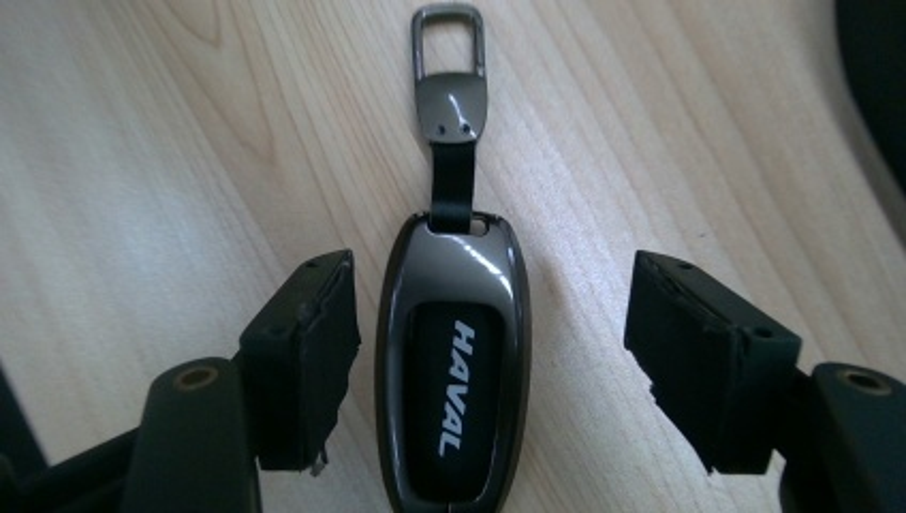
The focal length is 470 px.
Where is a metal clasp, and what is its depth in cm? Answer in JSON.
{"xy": [451, 92], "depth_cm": 13.1}
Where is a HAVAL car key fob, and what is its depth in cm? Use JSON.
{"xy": [454, 336], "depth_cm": 12.0}
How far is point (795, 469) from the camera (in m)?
0.06
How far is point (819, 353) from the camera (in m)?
0.14
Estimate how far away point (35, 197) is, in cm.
13.8
